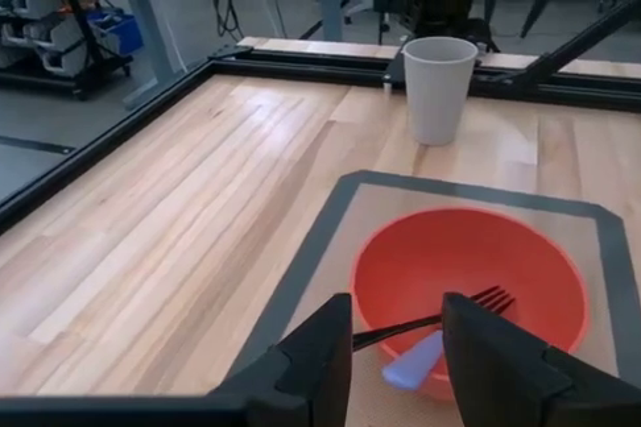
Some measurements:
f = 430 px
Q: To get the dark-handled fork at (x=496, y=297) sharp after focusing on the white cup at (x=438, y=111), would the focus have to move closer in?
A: yes
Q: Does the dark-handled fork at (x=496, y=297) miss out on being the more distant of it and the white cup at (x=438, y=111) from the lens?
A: yes
